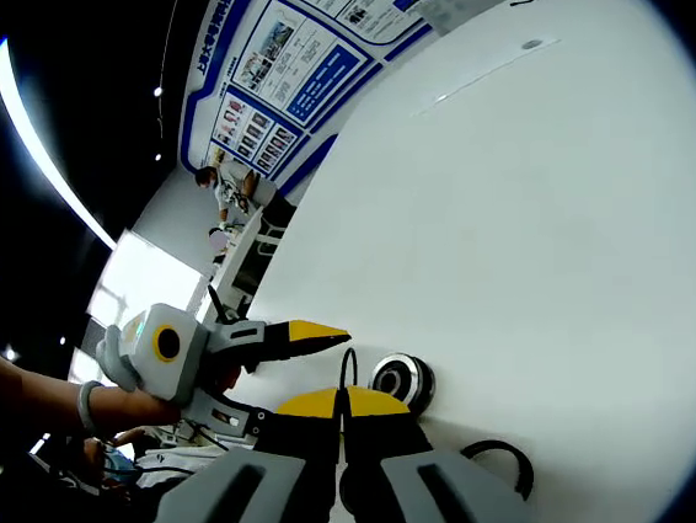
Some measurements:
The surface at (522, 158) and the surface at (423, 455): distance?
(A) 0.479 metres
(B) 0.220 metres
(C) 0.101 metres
B
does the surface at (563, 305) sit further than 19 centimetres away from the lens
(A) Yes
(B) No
B
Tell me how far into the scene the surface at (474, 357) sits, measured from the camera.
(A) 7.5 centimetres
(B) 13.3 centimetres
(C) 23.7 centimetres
B
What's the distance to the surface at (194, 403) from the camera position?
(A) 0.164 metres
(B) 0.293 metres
A
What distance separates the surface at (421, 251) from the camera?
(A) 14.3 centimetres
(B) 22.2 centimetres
B
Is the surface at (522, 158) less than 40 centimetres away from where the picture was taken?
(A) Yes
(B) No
A
